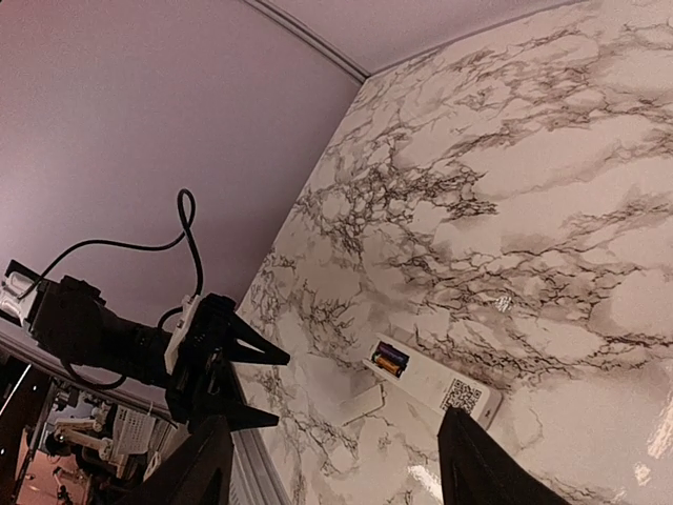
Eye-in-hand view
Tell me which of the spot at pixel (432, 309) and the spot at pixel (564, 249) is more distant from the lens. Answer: The spot at pixel (432, 309).
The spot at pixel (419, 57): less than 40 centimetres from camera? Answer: No.
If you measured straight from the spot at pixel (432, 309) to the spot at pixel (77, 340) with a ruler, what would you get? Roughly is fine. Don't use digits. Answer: Thirty-one centimetres.
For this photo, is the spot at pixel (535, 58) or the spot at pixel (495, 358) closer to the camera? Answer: The spot at pixel (495, 358).
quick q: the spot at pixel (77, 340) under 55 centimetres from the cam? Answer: Yes.
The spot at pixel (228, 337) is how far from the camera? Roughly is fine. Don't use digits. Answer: Thirty-four centimetres.
